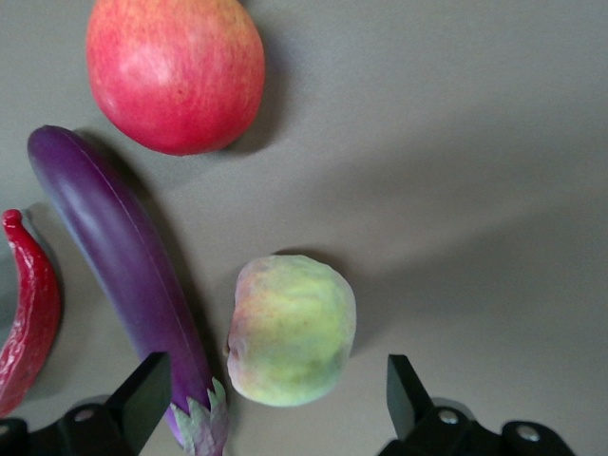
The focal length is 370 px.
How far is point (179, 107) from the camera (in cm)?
14.8
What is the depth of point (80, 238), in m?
0.198
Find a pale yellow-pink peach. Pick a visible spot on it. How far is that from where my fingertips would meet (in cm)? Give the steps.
Where the fingertips would meet: at (282, 363), depth ≈ 16.4 cm
Pale yellow-pink peach: at (289, 330), depth ≈ 16.8 cm
Ahead = object depth - fingertip depth = 16.8 - 16.4 = 0.4 cm
Right of the fingertips ≈ 0.3 cm
Down from the fingertips ≈ -1.4 cm
Straight-line distance = √(ahead² + right² + down²) = √(0.4² + 0.3² + (-1.4)²) = 1.5 cm
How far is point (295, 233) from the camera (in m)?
0.221
